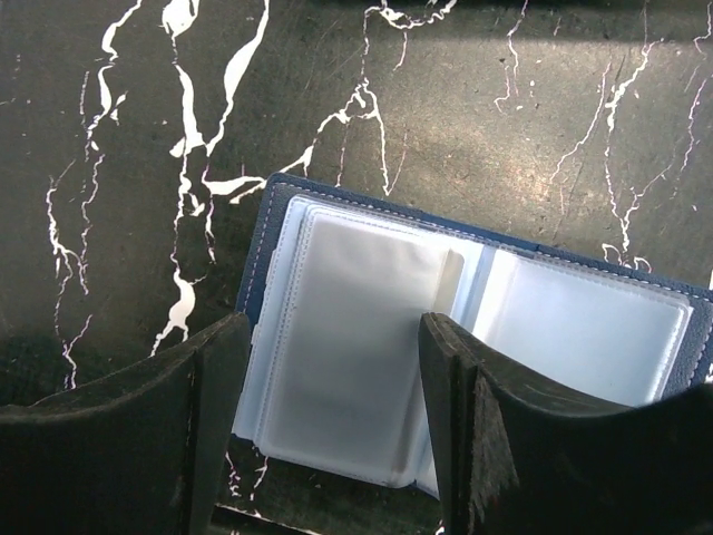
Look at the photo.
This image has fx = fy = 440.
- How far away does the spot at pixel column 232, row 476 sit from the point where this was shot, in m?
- approximately 0.180 meters
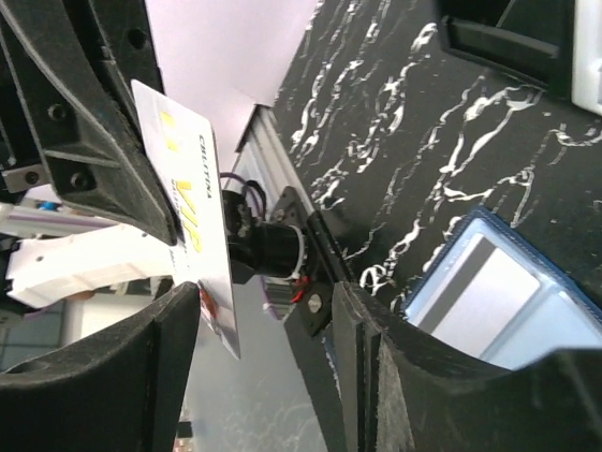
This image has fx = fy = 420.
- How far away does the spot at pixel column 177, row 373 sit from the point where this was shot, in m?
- approximately 0.110 meters
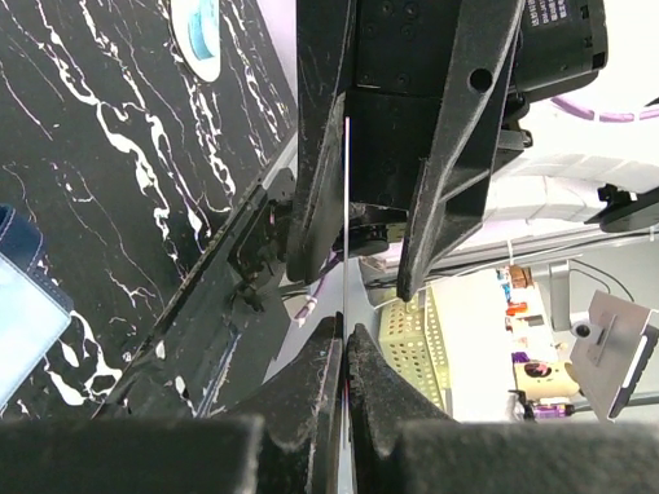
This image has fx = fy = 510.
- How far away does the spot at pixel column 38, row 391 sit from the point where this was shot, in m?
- approximately 0.252 meters
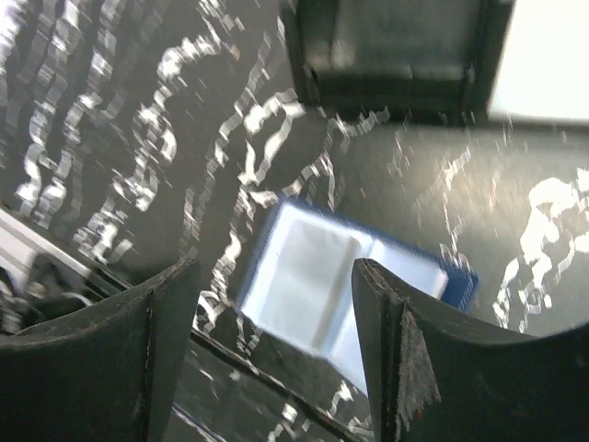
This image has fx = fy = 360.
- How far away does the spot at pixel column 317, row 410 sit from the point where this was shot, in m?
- approximately 0.275 meters
